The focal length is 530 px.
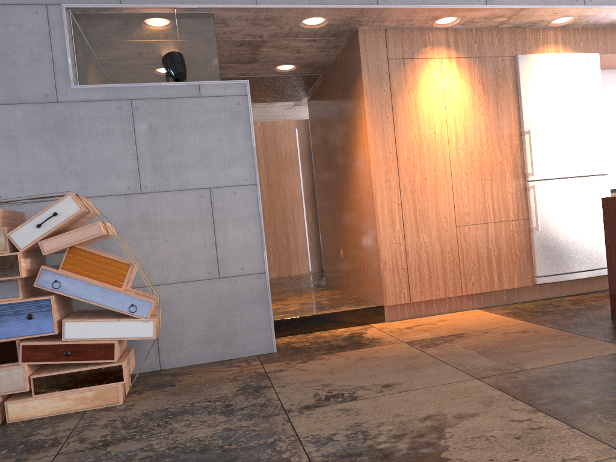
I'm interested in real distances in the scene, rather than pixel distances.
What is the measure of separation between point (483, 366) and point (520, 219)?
2.42 metres

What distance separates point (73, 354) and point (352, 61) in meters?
3.54

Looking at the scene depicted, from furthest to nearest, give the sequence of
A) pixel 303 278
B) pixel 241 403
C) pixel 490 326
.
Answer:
pixel 303 278, pixel 490 326, pixel 241 403

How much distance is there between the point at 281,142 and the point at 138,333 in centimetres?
633

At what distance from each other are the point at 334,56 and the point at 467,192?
1995 millimetres

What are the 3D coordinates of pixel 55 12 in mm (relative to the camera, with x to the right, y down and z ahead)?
(-1976, -1646, 3816)

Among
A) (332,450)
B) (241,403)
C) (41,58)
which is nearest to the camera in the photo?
(332,450)

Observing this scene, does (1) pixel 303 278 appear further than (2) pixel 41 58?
Yes

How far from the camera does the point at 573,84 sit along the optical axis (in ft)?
17.5

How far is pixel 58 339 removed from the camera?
3.23 m

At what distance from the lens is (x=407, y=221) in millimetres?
4991

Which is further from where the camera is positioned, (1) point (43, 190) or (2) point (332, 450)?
(1) point (43, 190)

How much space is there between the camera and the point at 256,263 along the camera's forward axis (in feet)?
13.7

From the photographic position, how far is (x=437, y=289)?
16.6 ft

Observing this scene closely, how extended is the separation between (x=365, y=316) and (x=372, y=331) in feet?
1.14

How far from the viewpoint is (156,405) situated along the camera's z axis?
3.13 metres

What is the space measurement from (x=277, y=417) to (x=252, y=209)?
1.88 metres

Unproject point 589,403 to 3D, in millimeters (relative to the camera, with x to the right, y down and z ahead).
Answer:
(1216, 756, 2505)

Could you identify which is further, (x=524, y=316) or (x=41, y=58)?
(x=524, y=316)

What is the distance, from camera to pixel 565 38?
5.39 metres

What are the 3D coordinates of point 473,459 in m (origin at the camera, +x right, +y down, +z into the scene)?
(0.55, 0.84, 2.05)

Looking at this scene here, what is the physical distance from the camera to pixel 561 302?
510 cm

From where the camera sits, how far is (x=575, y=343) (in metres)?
3.58
